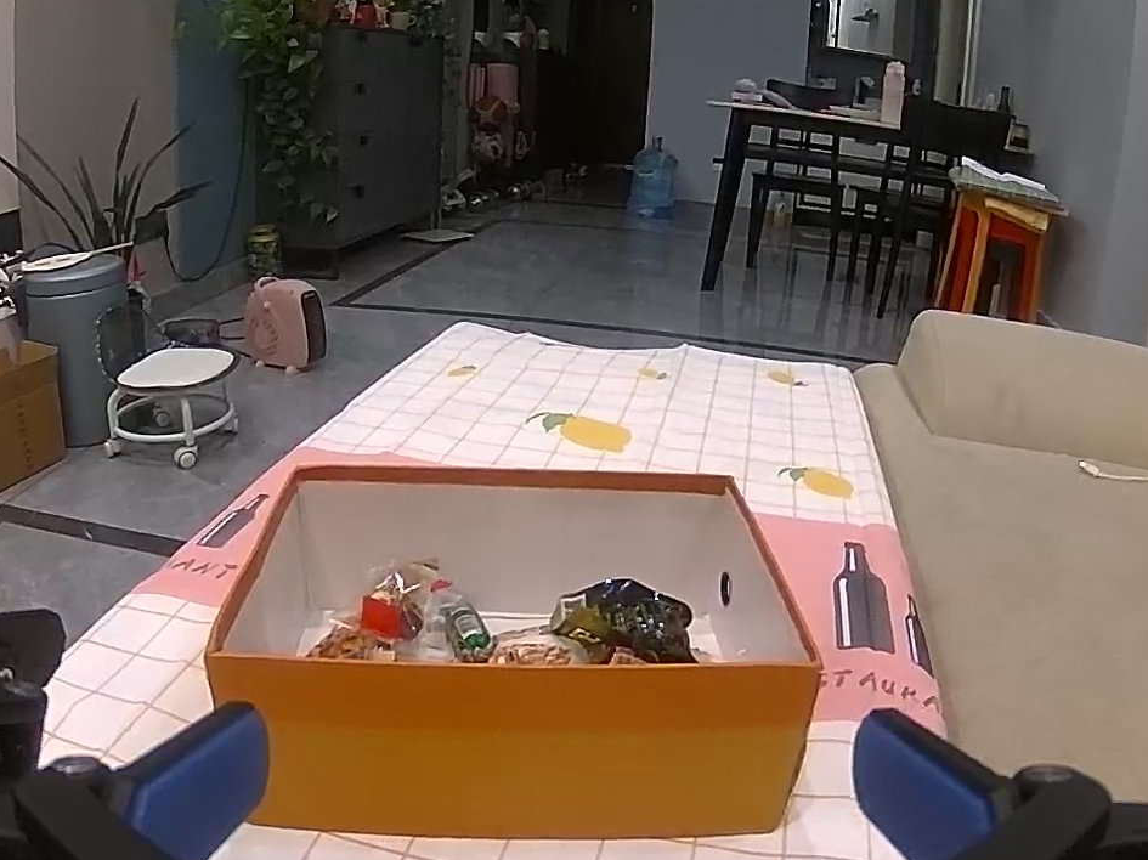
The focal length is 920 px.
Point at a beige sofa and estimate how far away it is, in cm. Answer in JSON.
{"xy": [1126, 554], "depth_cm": 76.5}
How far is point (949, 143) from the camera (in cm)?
286.8
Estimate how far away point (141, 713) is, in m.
0.513
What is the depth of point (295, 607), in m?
0.570
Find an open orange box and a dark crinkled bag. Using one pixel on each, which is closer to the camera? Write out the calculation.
Open orange box: pixel (507, 748), depth ~ 42.5 cm
Dark crinkled bag: pixel (628, 621), depth ~ 51.9 cm
Depths: 42.5 < 51.9
Answer: open orange box
